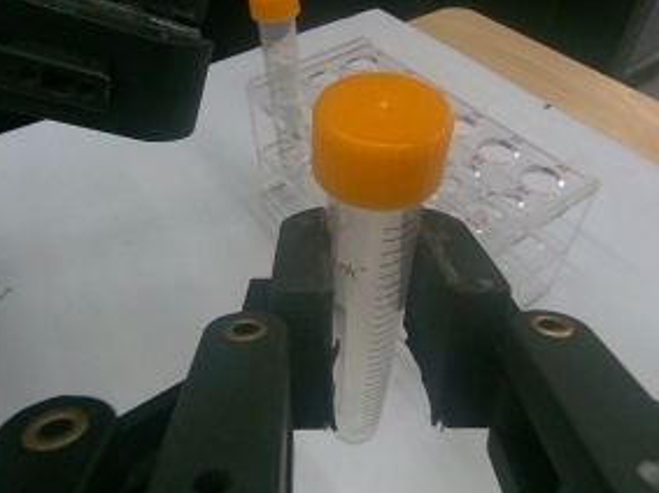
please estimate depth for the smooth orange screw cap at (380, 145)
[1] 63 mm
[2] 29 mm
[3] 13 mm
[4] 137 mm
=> 1
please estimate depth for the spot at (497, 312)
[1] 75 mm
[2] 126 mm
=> 1
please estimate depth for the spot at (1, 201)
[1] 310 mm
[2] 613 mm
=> 1
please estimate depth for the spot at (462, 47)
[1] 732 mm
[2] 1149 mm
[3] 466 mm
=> 3
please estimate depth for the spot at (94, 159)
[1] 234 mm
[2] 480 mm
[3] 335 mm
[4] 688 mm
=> 3
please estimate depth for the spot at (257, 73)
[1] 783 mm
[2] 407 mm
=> 2
